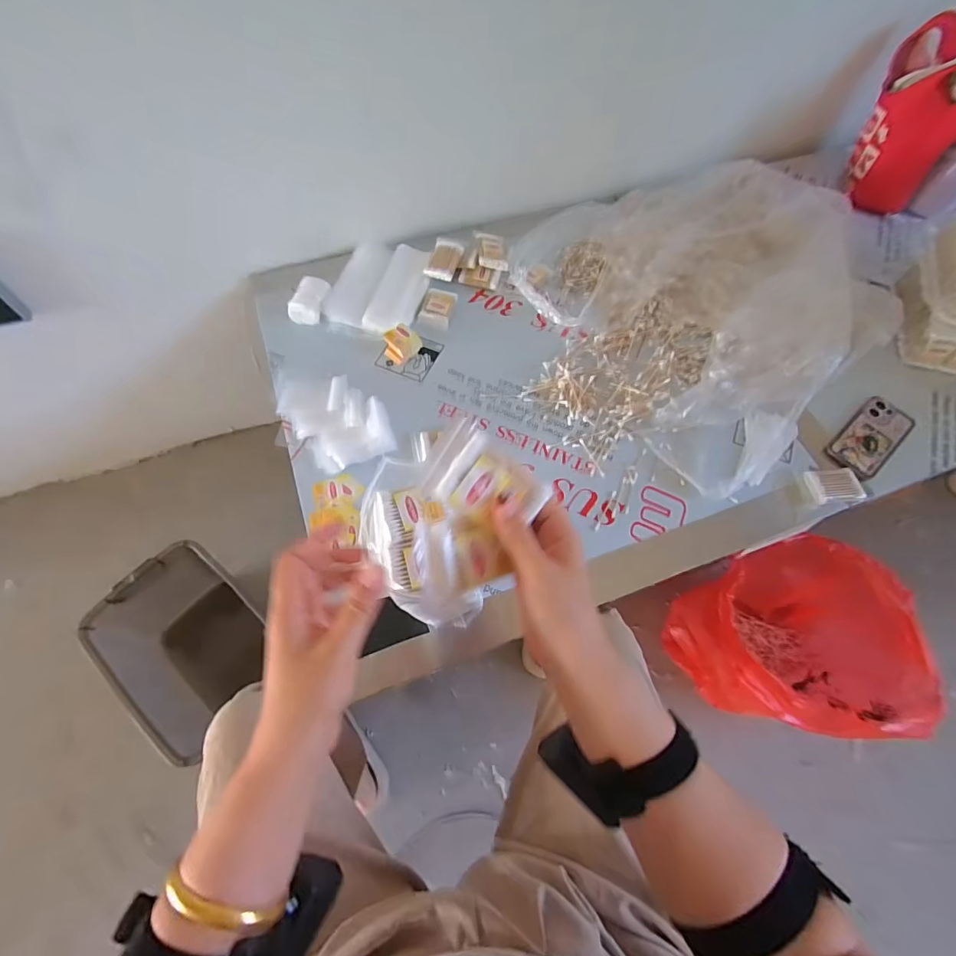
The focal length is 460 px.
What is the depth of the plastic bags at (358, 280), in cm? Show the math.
Edge pixels: (374, 242), (338, 324)
Real span ≈ 16.5 cm
Span in the image = √((374 - 338)² + (324 - 242)²) = 90 px
Distance = focal length × real span / span in the image = 460 × 16.5 / 90 = 84.3 cm
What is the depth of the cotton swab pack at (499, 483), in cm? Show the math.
Edge pixels: (464, 473), (539, 512)
Real span ≈ 6.2 cm
Span in the image = √((539 - 464)² + (512 - 473)²) = 85 px
Distance = focal length × real span / span in the image = 460 × 6.2 / 85 = 33.6 cm
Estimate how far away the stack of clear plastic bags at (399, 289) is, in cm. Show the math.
Edge pixels: (418, 249), (379, 334)
Real span ≈ 17.1 cm
Span in the image = √((418 - 379)² + (334 - 249)²) = 94 px
Distance = focal length × real span / span in the image = 460 × 17.1 / 94 = 83.7 cm
